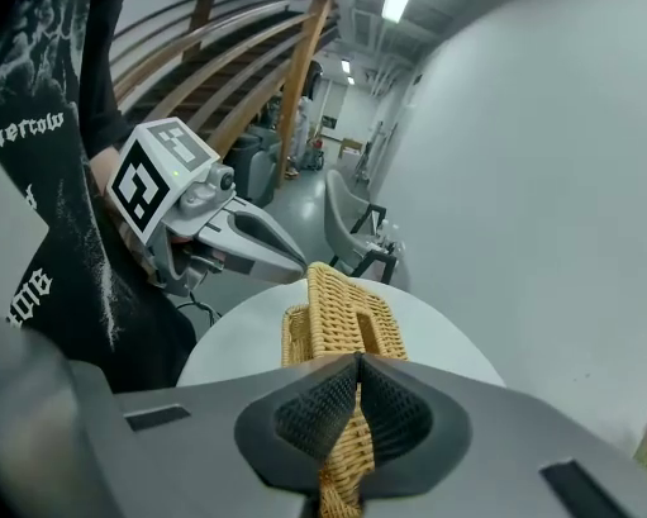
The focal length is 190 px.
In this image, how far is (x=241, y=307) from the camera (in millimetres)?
299

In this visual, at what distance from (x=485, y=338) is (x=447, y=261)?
0.36 m

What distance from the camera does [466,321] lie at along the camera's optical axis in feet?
1.58

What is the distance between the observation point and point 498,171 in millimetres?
468

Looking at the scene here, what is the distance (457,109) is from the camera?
79.9 centimetres

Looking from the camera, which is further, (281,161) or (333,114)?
(333,114)

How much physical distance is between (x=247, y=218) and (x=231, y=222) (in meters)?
0.03

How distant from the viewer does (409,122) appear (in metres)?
1.82

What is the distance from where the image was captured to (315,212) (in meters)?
2.31

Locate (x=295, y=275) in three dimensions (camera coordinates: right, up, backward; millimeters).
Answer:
(-27, -16, -186)

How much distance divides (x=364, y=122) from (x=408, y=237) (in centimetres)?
412.1

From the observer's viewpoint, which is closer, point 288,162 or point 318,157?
point 288,162

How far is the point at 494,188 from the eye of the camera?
478mm

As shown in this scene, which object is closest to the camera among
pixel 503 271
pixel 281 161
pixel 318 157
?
pixel 503 271

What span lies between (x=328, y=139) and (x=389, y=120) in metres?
1.72

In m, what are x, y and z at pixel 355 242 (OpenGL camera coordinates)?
(0.114, 0.060, -0.689)

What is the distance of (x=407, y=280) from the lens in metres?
0.97

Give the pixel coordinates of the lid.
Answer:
(342, 307)
